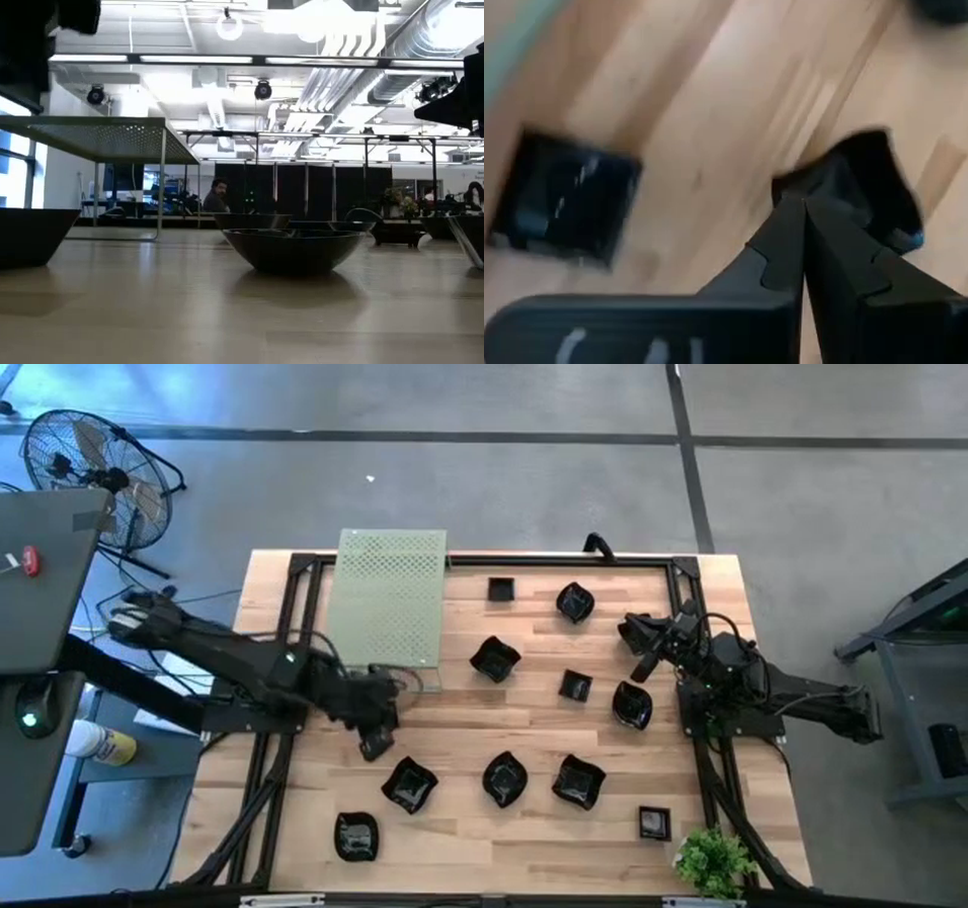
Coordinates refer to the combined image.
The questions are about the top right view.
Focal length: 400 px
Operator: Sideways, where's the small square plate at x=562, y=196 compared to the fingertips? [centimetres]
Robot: left by 11.7
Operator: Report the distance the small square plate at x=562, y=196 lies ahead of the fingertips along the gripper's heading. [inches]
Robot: 3.3
